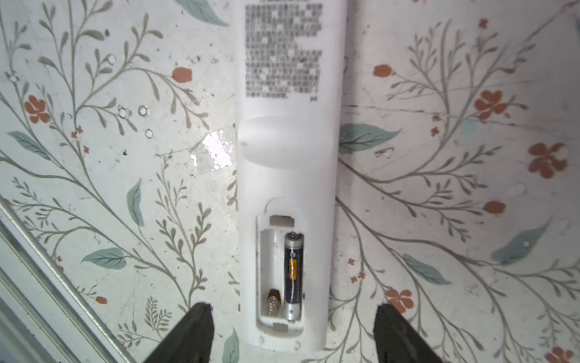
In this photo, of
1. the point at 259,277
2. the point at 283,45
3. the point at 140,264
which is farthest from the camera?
the point at 140,264

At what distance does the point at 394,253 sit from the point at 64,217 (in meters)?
0.206

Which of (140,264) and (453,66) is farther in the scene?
(140,264)

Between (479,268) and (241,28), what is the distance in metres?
0.159

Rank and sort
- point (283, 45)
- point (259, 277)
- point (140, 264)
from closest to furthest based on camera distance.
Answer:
point (283, 45), point (259, 277), point (140, 264)

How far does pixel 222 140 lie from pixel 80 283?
14.6 cm

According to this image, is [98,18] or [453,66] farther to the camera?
[98,18]

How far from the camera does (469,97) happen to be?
0.114m

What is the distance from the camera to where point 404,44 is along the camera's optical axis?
4.45 inches

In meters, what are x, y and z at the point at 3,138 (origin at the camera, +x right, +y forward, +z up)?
(-0.179, 0.162, 0.026)

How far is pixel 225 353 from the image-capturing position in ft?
0.579

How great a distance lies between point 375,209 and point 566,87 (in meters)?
0.094

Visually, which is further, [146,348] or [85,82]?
[146,348]

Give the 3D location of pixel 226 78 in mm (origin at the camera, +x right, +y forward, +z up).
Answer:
(-32, 130, 49)

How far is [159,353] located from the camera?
0.231 ft

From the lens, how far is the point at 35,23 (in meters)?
0.140

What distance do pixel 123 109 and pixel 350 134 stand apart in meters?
0.125

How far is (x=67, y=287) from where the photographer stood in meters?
0.184

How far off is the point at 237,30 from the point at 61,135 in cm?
12.9

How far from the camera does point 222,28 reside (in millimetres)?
124

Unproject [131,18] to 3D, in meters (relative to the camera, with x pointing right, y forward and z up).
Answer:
(-0.081, 0.130, 0.079)

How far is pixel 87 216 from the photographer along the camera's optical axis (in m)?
0.167

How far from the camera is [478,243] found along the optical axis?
13.0 cm
